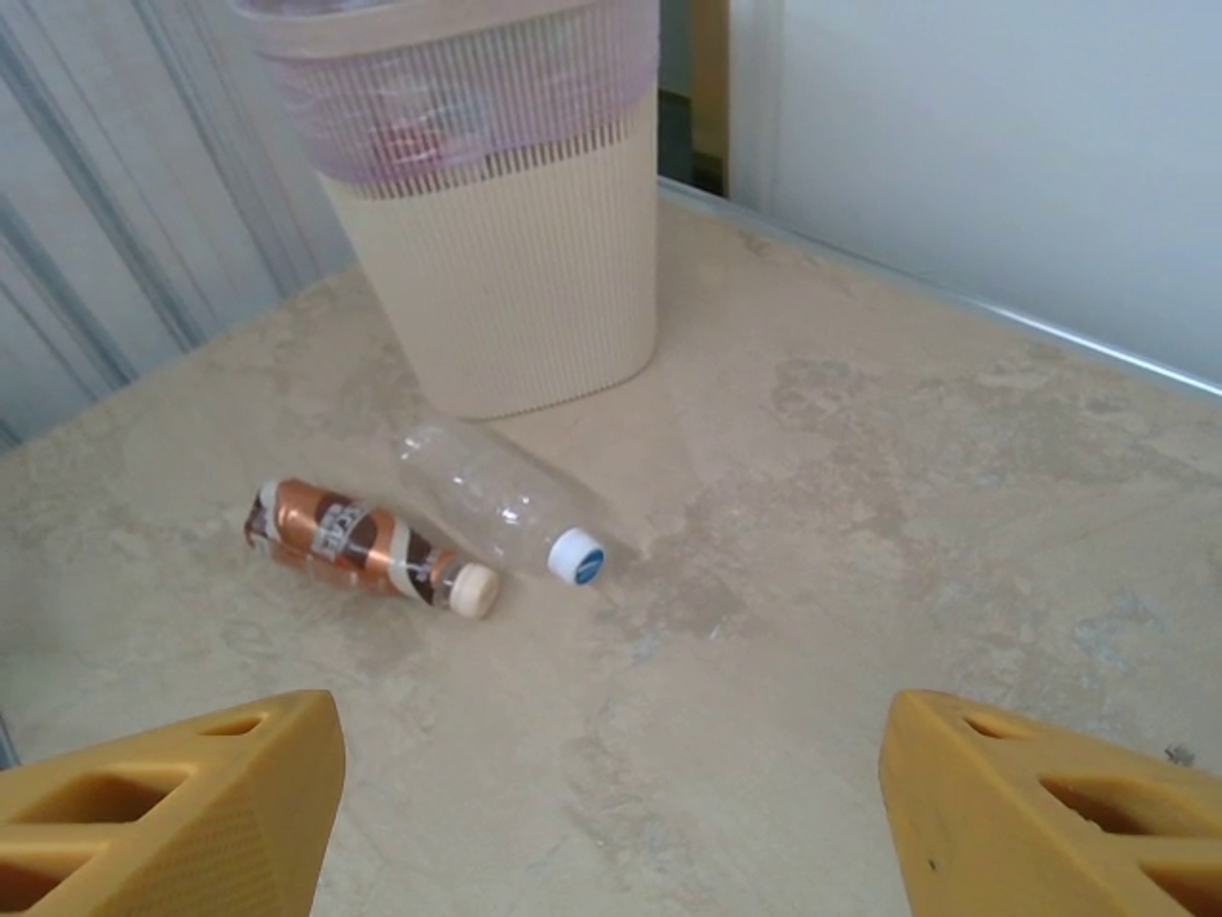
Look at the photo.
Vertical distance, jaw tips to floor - 31.2 cm
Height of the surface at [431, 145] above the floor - 22.9 cm
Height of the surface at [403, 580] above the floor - 3.3 cm
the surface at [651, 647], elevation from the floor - 0.0 cm
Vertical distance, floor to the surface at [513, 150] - 21.5 cm
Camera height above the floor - 40.3 cm
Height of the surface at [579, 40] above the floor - 26.6 cm
